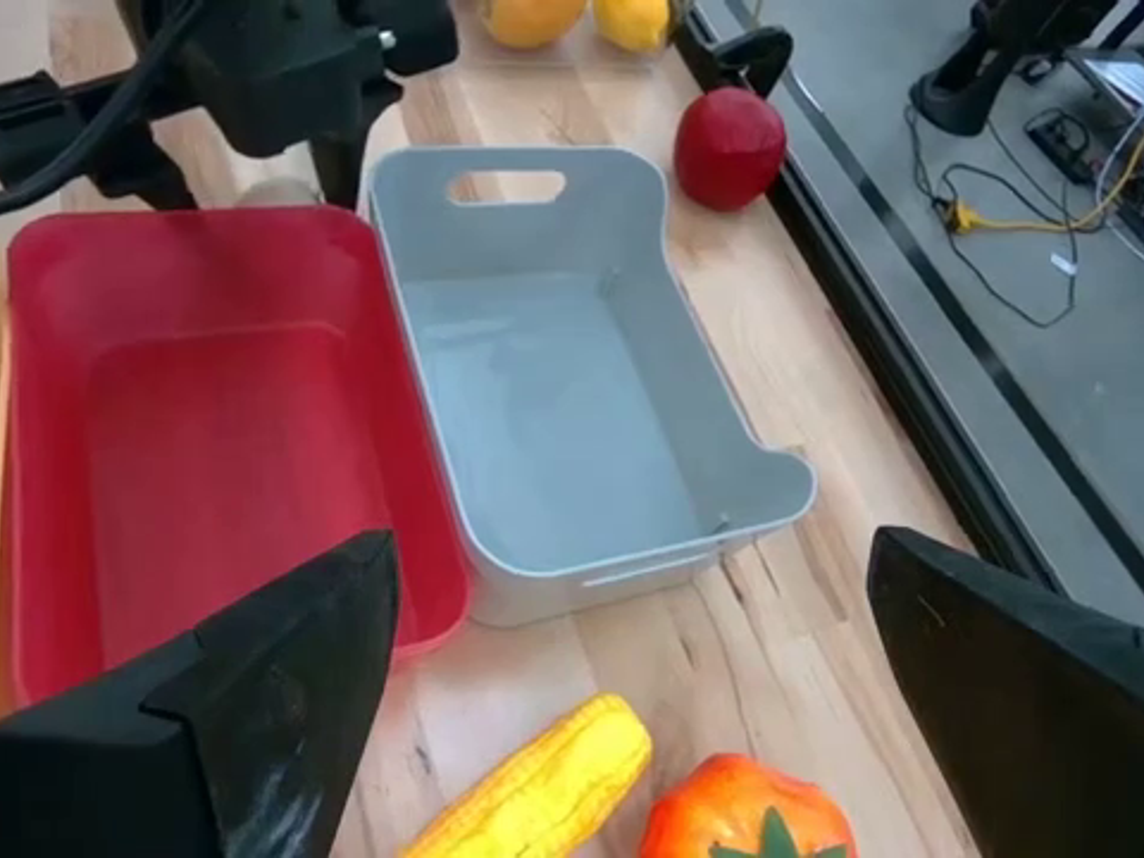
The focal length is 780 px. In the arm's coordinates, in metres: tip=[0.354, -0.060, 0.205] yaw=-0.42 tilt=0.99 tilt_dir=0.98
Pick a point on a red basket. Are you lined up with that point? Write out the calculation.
Red basket: pixel (225, 442)
Going straight down, the gripper lands at: (454, 799)
Gap right in the image ≈ -0.105 m
Gap up in the image ≈ 0.130 m
Image right, in the arm's axes = (cos(yaw), sin(yaw)) = (cos(-0.42), sin(-0.42)) = (0.913, -0.408)
Image up, in the arm's axes = (-sin(yaw), cos(yaw)) = (0.408, 0.913)
Move = gap right × image right + gap up × image up = -0.105 × (0.913, -0.408) + 0.130 × (0.408, 0.913) = (-0.043, 0.162) m
New position = tip + move = (0.354, -0.060) + (-0.043, 0.162) = (0.311, 0.102) m
Length of the move = √((-0.043)² + 0.162²) = 0.168 m
Lined up (within 0.02 m)? 0.168 ≥ 0.02, so no
